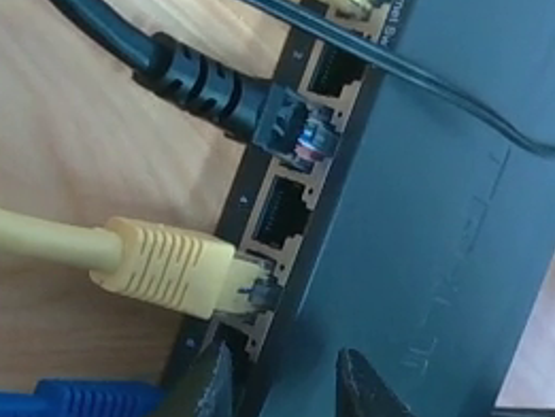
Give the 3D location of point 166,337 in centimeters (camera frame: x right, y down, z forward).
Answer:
(-2.1, 2.5, 15.8)

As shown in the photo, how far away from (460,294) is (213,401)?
8.4 cm

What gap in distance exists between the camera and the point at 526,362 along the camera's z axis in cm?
29.2

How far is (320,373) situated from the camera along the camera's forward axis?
15.4 cm

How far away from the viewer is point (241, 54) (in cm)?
15.3

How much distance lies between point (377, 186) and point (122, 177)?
0.151 ft

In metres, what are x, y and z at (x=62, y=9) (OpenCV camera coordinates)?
(-0.030, -0.028, 0.120)

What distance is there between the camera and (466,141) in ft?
0.558

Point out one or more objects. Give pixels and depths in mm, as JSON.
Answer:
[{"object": "switch", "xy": [488, 149], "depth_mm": 177}]

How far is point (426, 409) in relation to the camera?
0.188 m

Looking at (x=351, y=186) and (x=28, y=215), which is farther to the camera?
(x=351, y=186)

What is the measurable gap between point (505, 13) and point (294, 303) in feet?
0.241

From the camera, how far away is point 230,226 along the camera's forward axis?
6.07 inches

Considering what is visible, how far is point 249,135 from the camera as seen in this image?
0.468 feet

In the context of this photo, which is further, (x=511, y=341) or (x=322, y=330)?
(x=511, y=341)

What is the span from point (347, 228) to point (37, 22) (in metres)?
0.063

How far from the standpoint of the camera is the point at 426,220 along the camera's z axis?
16.7 cm

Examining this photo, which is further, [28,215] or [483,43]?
[483,43]
